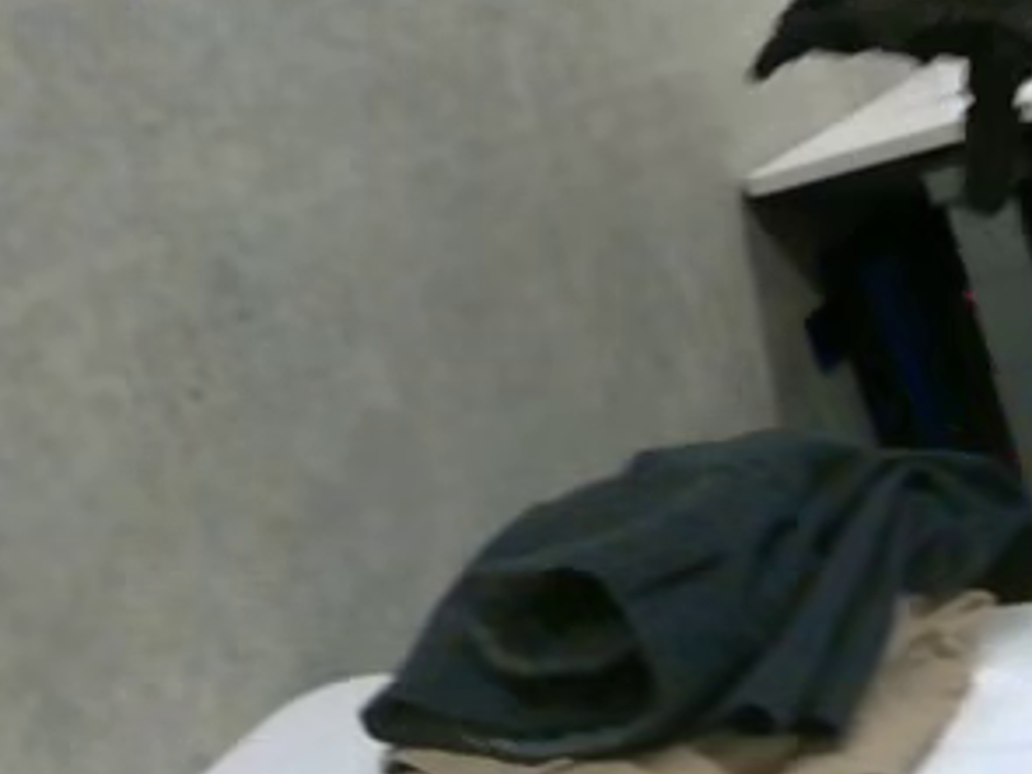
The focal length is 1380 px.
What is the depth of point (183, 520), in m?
0.862
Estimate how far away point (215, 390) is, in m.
0.912
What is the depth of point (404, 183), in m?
1.150
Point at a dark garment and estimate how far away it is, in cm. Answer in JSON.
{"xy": [708, 590], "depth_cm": 54.5}
